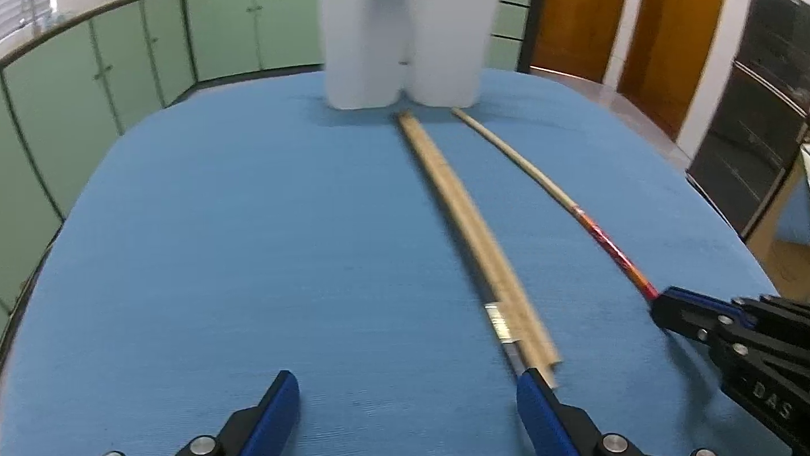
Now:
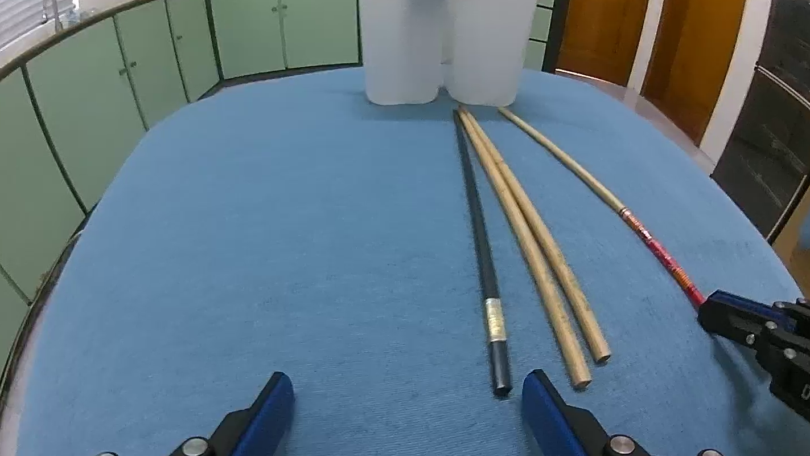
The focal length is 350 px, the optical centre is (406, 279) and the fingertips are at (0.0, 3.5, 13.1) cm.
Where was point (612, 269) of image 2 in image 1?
[564, 271]
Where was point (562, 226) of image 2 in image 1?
[513, 227]
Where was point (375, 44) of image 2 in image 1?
[336, 47]
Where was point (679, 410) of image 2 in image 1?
[633, 412]
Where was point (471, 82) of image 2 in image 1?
[431, 84]
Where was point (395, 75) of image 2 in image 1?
[355, 79]
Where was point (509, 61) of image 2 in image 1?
[468, 62]
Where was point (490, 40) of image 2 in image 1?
[450, 41]
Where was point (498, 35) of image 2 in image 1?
[458, 36]
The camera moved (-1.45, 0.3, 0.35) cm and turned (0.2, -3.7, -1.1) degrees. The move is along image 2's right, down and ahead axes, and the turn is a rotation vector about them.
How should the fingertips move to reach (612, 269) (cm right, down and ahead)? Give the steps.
In image 1: (564, 271)
Lens distortion: too large to triangulate
Depth by eye ≈ 16.5 cm
Right of the camera ≈ 11.1 cm
Down from the camera ≈ -0.5 cm
From the fingertips = (right, down, depth) - fingertips = (11.1, -0.5, 16.5) - (0.0, 3.5, 13.1) = (11.1, -4.0, 3.4) cm
Between the fingers? no
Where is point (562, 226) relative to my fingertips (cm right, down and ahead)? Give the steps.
In image 1: (513, 227)
Lens distortion: too large to triangulate
Depth by eye ≈ 18.6 cm
Right of the camera ≈ 9.0 cm
Down from the camera ≈ -3.1 cm
From the fingertips = (right, down, depth) - fingertips = (9.0, -3.1, 18.6) - (0.0, 3.5, 13.1) = (9.0, -6.6, 5.5) cm
Between the fingers? no
